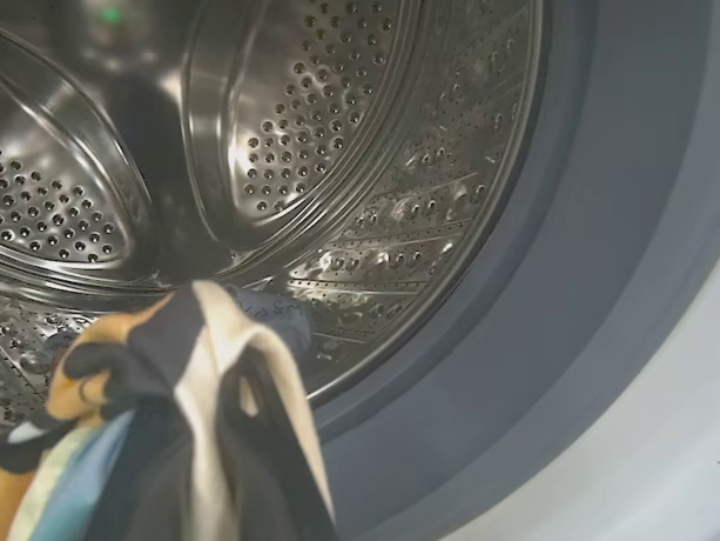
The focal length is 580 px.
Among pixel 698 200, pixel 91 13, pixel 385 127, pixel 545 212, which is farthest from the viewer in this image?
pixel 385 127

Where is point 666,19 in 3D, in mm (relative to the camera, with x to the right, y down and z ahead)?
(79, -66, 165)

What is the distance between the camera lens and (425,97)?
482 mm

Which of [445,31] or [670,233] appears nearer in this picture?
[670,233]

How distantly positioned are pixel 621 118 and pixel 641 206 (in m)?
0.03

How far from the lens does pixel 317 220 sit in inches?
21.08

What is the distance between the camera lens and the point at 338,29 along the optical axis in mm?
462

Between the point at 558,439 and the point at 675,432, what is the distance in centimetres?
5.4

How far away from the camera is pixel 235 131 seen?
1.554ft

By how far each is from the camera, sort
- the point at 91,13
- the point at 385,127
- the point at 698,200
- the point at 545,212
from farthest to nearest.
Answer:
the point at 385,127, the point at 91,13, the point at 545,212, the point at 698,200

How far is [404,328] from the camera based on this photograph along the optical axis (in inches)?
11.39

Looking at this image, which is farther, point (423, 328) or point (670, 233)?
point (423, 328)

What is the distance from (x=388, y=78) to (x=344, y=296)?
18.7 cm

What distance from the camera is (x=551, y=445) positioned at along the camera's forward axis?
8.61 inches

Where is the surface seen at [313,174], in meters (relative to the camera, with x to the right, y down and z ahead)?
(-0.043, -0.087, 0.526)

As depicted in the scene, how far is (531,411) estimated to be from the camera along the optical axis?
220 millimetres

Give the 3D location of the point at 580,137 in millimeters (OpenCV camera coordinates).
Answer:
(71, -44, 206)

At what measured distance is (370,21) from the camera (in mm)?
466

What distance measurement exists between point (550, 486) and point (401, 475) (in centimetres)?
5.5

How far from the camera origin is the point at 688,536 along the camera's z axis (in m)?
0.26

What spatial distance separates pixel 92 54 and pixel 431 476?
0.36 m

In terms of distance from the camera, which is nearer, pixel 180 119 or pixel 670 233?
pixel 670 233

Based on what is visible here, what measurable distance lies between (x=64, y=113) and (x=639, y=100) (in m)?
0.39
